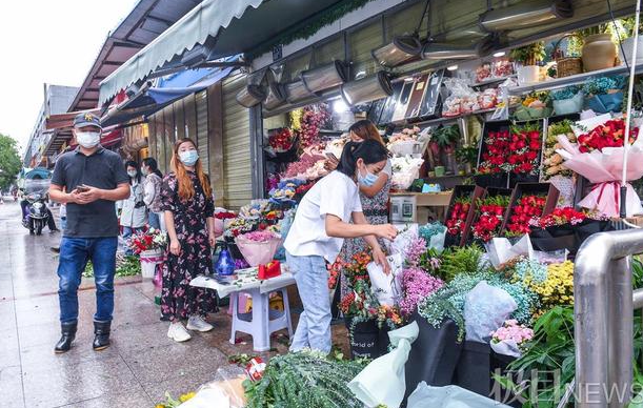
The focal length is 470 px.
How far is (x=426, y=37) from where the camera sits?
5212mm

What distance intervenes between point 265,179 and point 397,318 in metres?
5.31

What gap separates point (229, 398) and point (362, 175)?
5.43ft

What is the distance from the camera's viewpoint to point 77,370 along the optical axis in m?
3.86

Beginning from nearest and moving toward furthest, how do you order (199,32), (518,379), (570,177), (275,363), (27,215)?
(518,379), (275,363), (570,177), (199,32), (27,215)

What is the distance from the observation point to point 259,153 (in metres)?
8.04

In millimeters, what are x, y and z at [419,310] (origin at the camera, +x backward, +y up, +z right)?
(-2921, -662, 606)

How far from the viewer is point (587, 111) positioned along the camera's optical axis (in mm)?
3588

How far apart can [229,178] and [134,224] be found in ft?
8.02

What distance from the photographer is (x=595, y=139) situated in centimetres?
312

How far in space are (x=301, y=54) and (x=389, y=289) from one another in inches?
192

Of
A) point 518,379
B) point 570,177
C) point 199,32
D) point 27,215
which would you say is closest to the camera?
point 518,379

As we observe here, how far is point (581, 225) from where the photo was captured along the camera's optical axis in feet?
9.47

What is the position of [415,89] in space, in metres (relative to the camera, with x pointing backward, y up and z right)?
(-6.61, 1.60, 1.31)

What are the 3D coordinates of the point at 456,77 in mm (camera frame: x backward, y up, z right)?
(-6538, 1751, 1861)

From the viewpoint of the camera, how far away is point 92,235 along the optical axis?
4.29 m

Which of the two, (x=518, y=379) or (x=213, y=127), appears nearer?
(x=518, y=379)

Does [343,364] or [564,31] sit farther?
[564,31]

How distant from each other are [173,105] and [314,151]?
6.72 metres

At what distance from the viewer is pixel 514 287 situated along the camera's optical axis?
2626 millimetres

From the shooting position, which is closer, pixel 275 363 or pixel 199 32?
pixel 275 363

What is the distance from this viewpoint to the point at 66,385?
3.56 meters

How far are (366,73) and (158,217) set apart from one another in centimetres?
474
